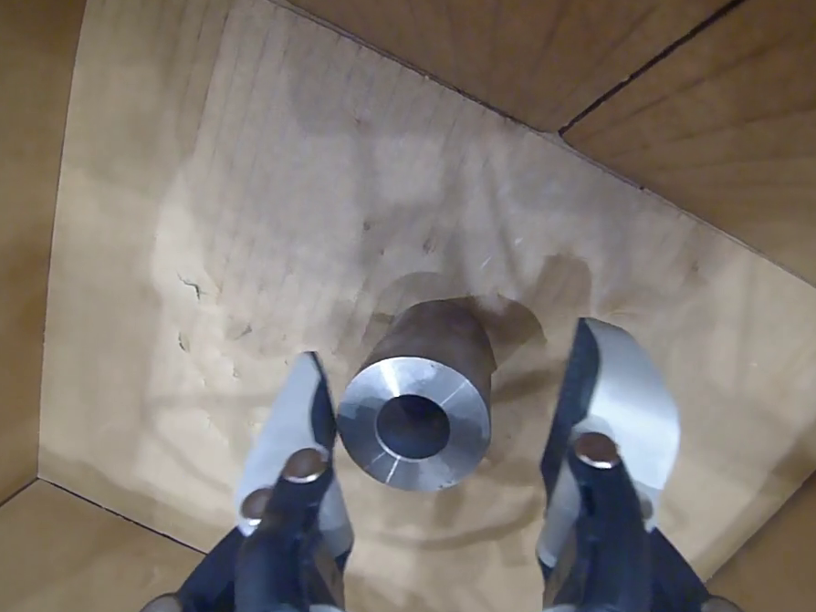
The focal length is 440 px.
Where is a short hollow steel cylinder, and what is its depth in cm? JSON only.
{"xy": [413, 424], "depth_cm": 10.8}
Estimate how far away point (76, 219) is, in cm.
14.5
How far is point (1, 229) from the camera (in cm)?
12.6
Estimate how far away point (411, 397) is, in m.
0.107
